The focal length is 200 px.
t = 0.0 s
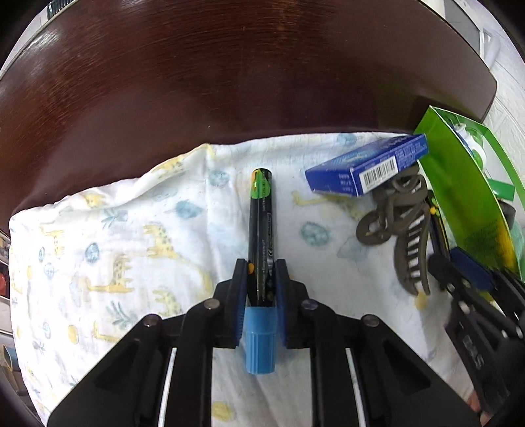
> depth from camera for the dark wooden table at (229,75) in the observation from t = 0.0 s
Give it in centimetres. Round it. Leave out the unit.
10
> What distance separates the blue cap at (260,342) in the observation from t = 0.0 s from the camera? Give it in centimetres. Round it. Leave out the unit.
10
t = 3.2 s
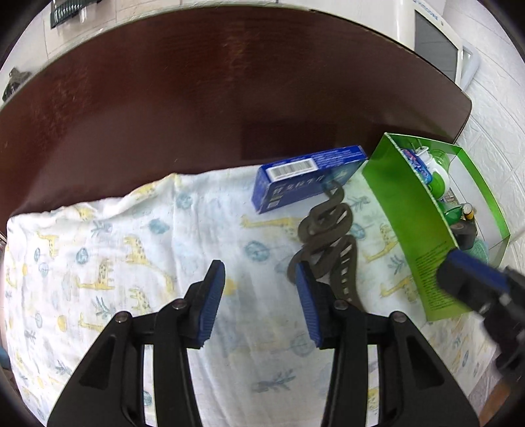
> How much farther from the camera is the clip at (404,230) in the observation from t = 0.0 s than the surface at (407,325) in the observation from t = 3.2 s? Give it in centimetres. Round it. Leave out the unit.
6
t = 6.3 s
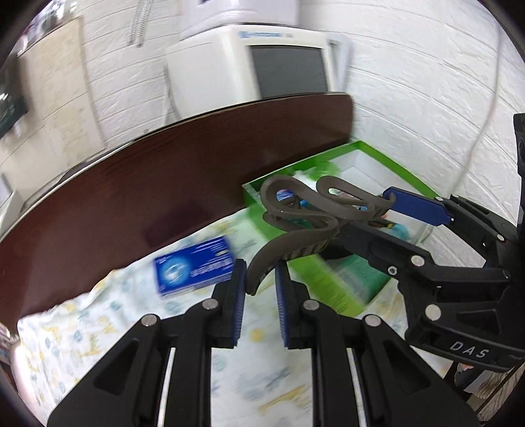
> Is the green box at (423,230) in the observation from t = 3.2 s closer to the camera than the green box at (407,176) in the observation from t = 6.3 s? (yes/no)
yes
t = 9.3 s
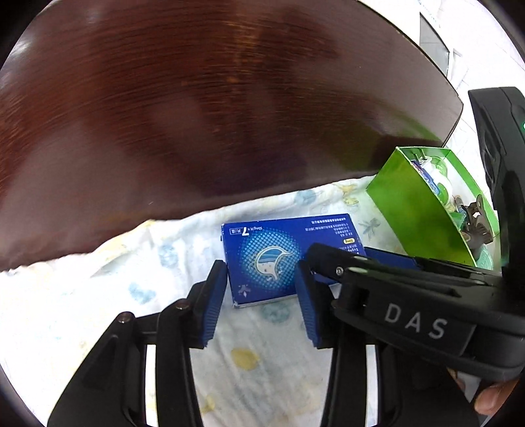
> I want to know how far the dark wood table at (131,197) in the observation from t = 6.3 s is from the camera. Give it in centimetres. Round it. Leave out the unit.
19
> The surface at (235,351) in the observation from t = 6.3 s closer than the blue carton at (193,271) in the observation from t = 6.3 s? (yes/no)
yes
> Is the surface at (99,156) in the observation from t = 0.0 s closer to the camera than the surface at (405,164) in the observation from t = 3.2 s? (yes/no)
yes
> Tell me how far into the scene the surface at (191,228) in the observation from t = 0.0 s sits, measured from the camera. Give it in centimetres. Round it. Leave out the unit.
14
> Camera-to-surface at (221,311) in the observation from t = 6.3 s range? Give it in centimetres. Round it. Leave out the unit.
8
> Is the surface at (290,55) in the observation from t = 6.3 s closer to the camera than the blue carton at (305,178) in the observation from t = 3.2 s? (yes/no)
no
